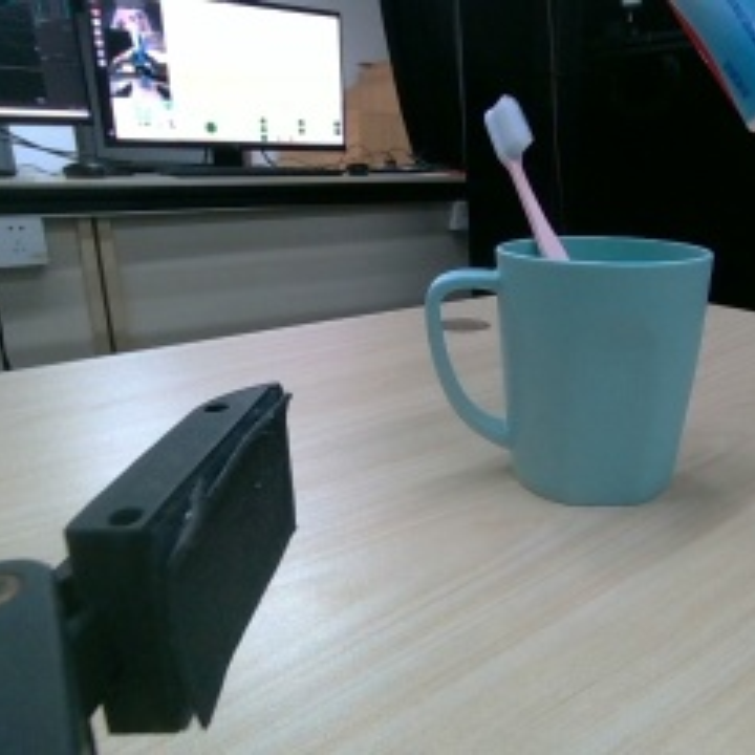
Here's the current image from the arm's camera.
**Question:** When the teal cup and the toothpaste tube are slid together sideways, which edge of the teal cup makes contact, right or left?
**Answer:** right

**Question:** Imagine arms parked at each side of the frame. Which arm, left or right, would need to stretch less to reach the toothpaste tube?
**Answer:** right

**Question:** Which way should the camera pan to push the teal cup further from the centre of the view, right or left?
**Answer:** left

**Question:** Ranking the objects by how close they appear to the image's bottom edge, closest first, does the toothpaste tube rank above the teal cup?
**Answer:** no

